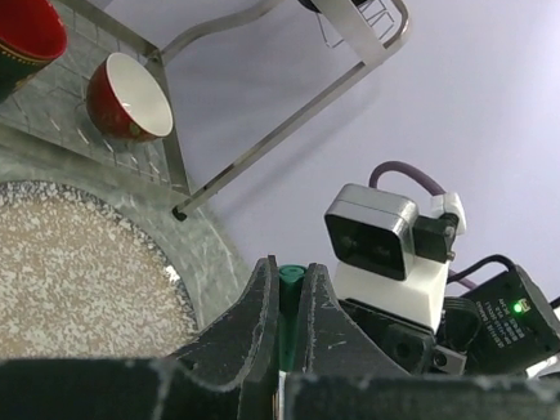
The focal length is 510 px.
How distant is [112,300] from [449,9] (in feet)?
1.982

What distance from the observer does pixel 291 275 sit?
0.422ft

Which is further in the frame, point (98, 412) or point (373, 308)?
point (373, 308)

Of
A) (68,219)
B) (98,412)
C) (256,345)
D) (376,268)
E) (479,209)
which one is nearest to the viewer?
(98,412)

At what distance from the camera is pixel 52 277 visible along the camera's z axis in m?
0.485

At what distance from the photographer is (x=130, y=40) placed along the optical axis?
0.794 meters

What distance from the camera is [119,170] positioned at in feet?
2.043

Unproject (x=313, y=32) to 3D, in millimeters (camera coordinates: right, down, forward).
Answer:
(53, -278, 791)

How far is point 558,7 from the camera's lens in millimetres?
677

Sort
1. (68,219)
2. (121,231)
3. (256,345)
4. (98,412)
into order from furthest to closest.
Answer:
(121,231) → (68,219) → (256,345) → (98,412)

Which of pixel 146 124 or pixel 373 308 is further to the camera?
pixel 146 124

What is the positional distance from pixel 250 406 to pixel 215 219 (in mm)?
771

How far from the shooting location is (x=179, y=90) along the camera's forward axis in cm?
87.7

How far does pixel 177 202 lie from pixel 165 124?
115 millimetres

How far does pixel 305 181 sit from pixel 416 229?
0.593m

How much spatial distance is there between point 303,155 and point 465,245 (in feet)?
0.963

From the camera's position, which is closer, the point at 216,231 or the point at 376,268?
the point at 376,268

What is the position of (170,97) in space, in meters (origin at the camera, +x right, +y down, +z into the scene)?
(-0.187, -0.193, 0.883)

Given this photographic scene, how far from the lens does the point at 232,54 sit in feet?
2.751

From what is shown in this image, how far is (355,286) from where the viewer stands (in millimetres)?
264

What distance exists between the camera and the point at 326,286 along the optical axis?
0.120 meters

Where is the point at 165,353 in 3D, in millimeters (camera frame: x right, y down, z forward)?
(-121, 152, 543)

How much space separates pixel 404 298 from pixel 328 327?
0.167 m
